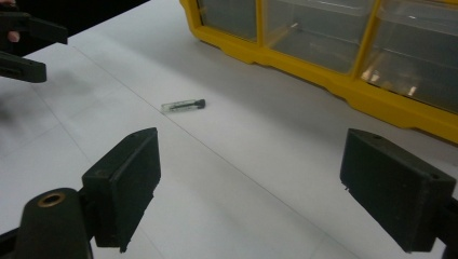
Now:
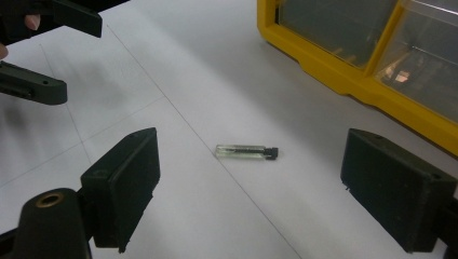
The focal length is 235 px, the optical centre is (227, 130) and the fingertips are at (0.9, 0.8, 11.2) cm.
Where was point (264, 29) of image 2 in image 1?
[194, 31]
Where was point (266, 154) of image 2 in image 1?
[197, 104]
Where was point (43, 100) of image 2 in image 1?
[30, 79]
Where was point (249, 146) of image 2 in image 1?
[184, 101]
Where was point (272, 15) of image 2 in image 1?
[198, 20]
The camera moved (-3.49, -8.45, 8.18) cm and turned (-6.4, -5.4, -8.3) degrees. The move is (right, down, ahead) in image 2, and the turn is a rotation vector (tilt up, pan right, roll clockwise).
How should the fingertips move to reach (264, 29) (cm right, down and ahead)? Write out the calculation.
Same point in image 1: (194, 31)
Lens distortion: small
Corrected for the turn = (194, 31) rotated by (6.4, 5.4, 8.3) degrees = (232, -3)
Shift in x = 232 − 264 = -32 px
Pixels from centre = 232 − 227 = 5 px
Depth = (focal length × move right − pixels from centre × move ahead) ÷ shift = (235 × (-3.49) − 5 × 8.18) ÷ (-32) = (-820.15 − 40.9) ÷ (-32) = -861.05 ÷ (-32) = 26.9 cm
Right of the camera = (x − centre x) × depth ÷ focal length = (264 − 227) × 26.9 ÷ 235 = 4.2 cm
Down from the camera = (y − centre y) × depth ÷ focal length = (29 − 130) × 26.9 ÷ 235 = -11.6 cm
From the fingertips = (right, down, depth) − fingertips = (4.2, -11.6, 26.9) − (0.9, 0.8, 11.2) = (3.3, -12.4, 15.7) cm
Between the fingers? no
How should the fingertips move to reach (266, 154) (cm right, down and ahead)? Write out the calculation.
Same point in image 1: (197, 104)
Lens distortion: small
Corrected for the turn = (197, 104) rotated by (6.4, 5.4, 8.3) degrees = (225, 75)
Shift in y = 75 − 154 = -79 px
Pixels from centre = 75 − 130 = -55 px
Depth = (focal length × move down − pixels from centre × move ahead) ÷ shift = (235 × (-8.45) − (-55) × 8.18) ÷ (-79) = (-1985.75 − (-449.9)) ÷ (-79) = -1535.85 ÷ (-79) = 19.4 cm
Right of the camera = (x − centre x) × depth ÷ focal length = (266 − 227) × 19.4 ÷ 235 = 3.2 cm
Down from the camera = (y − centre y) × depth ÷ focal length = (154 − 130) × 19.4 ÷ 235 = 2.0 cm
From the fingertips = (right, down, depth) − fingertips = (3.2, 2.0, 19.4) − (0.9, 0.8, 11.2) = (2.3, 1.2, 8.2) cm
Between the fingers? no
